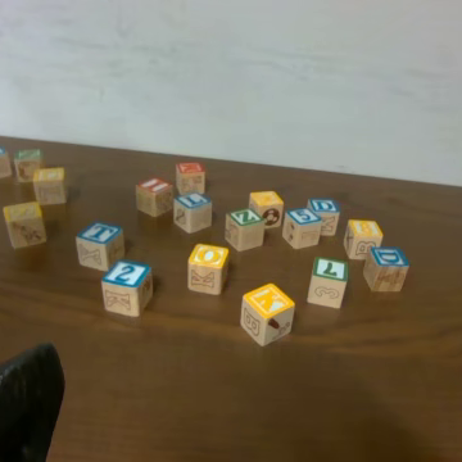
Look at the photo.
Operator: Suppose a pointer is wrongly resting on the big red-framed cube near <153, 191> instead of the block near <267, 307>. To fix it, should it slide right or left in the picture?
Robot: Right.
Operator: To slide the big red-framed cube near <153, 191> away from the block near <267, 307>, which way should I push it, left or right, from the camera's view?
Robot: Left.
